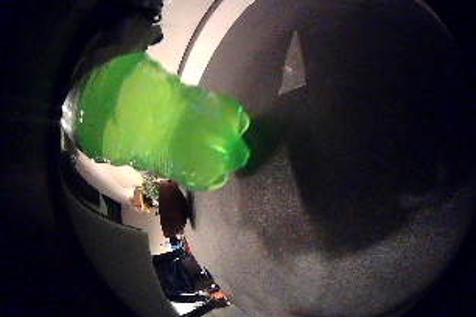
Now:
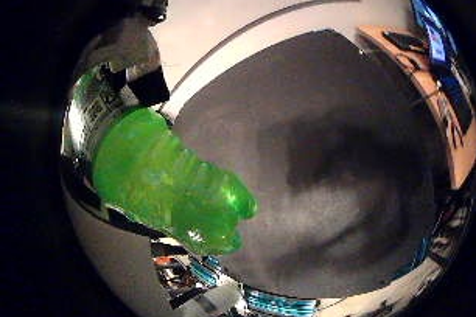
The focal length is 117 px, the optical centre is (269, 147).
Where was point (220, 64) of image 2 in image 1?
[191, 79]
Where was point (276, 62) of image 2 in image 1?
[223, 45]
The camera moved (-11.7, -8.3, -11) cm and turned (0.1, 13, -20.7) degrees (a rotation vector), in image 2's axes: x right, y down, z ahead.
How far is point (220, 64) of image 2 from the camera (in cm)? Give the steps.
In image 1: (191, 79)
Lens distortion: too large to triangulate
Estimated depth ≈ 57.2 cm
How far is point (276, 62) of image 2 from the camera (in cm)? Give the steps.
In image 1: (223, 45)
Lens distortion: too large to triangulate
Estimated depth ≈ 39.2 cm
